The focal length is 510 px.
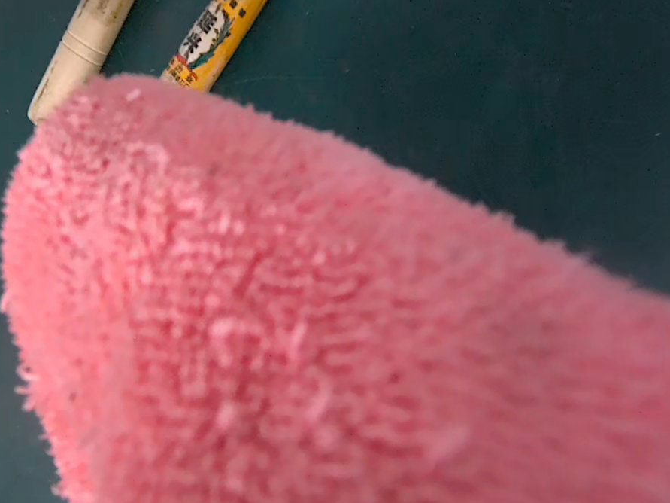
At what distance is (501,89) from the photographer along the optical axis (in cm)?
23.6

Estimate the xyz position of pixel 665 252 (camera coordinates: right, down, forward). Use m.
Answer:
(0.127, 0.000, 0.228)

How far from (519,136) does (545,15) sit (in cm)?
4.7

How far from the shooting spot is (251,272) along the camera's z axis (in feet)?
0.20

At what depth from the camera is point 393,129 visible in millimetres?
245

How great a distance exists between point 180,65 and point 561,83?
0.17 metres

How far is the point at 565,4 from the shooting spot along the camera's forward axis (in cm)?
22.9

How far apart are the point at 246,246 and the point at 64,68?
0.837ft

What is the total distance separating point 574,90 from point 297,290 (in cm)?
20.8

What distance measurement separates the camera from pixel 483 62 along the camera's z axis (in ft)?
0.78

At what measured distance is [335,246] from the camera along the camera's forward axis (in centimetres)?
6.3

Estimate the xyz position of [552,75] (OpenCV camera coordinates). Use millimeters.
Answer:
(88, -68, 232)

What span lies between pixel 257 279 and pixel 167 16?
25.1cm

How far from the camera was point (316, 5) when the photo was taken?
0.817 ft

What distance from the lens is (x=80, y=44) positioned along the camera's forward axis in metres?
0.25

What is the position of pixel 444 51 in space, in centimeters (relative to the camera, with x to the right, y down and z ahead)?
(4.7, -8.3, 23.9)

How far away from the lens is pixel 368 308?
6.2 centimetres

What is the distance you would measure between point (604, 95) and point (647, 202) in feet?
0.14
